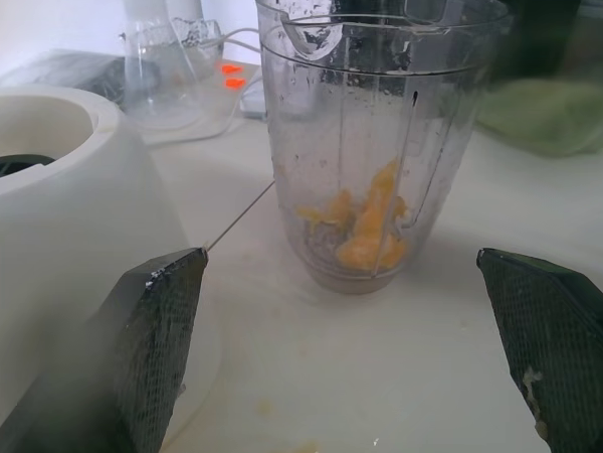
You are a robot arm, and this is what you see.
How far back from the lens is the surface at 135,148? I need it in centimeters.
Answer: 14.8
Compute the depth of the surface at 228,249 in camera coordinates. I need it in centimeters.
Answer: 31.9
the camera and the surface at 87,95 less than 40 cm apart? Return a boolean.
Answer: True
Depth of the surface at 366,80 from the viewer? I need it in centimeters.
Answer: 17.0
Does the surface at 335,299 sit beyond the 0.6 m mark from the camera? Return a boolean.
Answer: False
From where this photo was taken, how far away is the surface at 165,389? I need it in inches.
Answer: 2.9
